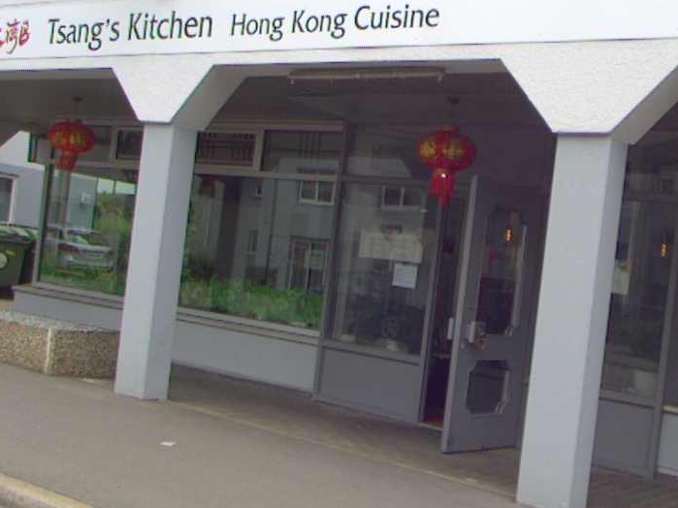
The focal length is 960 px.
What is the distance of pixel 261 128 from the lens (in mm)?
11929

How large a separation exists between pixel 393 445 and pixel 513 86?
3.11 m

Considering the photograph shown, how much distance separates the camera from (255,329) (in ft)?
38.0

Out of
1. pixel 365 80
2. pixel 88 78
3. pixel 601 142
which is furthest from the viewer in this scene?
pixel 88 78

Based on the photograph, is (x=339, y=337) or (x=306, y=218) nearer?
(x=339, y=337)

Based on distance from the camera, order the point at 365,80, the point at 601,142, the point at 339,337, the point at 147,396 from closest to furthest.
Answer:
1. the point at 601,142
2. the point at 365,80
3. the point at 147,396
4. the point at 339,337

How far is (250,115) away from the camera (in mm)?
11787

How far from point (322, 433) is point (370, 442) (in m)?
0.42

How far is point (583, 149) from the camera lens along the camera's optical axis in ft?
20.5

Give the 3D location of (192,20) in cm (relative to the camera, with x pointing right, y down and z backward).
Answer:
(-124, -196, -872)

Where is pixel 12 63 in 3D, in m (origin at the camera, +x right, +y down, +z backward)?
(-3.30, -1.87, -10.52)

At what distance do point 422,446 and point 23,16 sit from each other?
19.5 feet

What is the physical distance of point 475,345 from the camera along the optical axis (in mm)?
8215

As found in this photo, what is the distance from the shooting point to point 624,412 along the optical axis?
8.31m

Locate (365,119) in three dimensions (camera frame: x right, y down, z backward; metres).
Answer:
(0.31, -1.40, -10.52)

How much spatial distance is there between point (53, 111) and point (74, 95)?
211 centimetres

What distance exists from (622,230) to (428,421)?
420cm

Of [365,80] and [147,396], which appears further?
[147,396]

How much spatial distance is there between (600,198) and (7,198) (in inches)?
889

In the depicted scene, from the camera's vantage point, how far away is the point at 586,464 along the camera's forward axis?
6.14 meters

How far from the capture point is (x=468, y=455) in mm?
8175

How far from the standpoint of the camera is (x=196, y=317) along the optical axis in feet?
40.8

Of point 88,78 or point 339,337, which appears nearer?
point 88,78
